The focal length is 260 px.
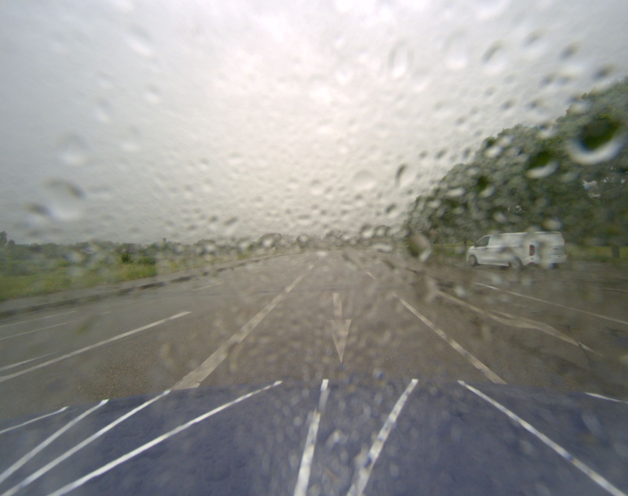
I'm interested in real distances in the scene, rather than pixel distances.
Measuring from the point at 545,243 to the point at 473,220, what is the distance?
2372cm

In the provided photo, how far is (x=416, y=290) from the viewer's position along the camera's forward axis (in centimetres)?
874

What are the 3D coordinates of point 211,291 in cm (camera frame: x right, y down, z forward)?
(-410, 175, 1090)

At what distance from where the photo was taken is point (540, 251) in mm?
11160

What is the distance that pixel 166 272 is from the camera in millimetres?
17253

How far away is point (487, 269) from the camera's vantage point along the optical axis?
1411 centimetres

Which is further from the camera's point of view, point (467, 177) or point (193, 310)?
point (467, 177)

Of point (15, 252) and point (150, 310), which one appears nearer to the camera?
point (150, 310)

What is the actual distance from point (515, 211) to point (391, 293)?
70.9 ft

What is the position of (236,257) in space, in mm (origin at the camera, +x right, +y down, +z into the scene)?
(-8641, 1089, 30061)

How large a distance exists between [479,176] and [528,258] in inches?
586

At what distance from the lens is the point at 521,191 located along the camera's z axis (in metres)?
21.5

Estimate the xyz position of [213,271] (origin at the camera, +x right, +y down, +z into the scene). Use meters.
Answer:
(-6.87, 1.61, 18.56)

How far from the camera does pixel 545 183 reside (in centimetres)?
1633

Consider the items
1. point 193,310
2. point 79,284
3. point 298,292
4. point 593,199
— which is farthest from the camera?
point 593,199

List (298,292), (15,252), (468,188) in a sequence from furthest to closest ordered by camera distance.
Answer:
(15,252)
(468,188)
(298,292)

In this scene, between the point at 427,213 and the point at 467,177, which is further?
the point at 427,213

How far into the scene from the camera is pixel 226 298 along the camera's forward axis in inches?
360

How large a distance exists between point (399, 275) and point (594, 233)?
5781 centimetres

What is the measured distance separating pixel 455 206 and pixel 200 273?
26.8 metres

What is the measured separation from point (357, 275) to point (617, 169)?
714 inches

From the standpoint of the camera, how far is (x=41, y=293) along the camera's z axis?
1048cm

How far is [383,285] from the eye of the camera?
32.6 feet
